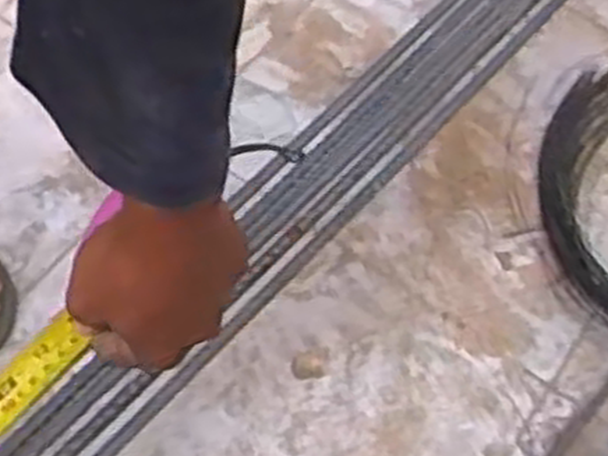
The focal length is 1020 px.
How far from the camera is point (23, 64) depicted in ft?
1.387

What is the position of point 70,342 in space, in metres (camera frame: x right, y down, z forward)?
(-0.124, 0.060, 0.538)

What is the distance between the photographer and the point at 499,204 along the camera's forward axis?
990mm

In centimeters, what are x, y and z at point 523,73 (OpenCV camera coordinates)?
(22.7, -16.3, 107.7)

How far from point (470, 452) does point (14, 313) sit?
39.6 cm

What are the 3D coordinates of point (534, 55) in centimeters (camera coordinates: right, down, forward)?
(24.2, -18.4, 109.1)

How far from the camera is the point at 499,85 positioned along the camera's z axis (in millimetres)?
1066

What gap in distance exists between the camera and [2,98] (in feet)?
3.295

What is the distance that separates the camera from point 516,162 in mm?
1022

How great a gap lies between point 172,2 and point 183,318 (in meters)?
0.184

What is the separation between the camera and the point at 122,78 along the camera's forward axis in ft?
1.229

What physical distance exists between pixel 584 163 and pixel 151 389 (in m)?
0.523

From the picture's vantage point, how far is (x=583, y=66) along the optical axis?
1084mm

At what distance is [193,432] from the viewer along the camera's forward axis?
849 millimetres

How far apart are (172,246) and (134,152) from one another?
77 mm

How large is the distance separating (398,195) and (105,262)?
1.811 feet

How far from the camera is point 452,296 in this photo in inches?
36.71
